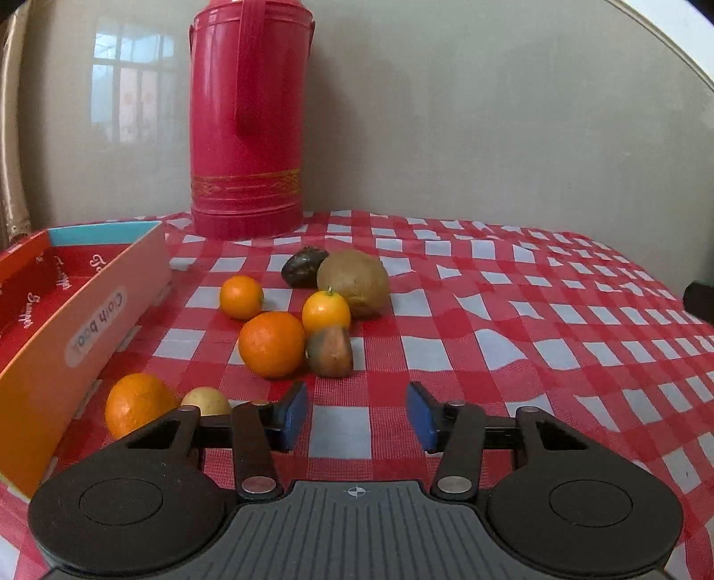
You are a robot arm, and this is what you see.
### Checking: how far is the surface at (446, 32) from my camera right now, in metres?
around 0.362 m

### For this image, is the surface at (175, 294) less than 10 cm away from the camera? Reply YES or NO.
NO

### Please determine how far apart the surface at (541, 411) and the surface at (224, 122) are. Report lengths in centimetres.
around 36.4 cm

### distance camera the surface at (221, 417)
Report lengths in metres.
around 0.094 m

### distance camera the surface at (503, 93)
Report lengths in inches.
around 16.2 in

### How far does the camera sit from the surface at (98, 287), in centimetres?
around 16.2 cm

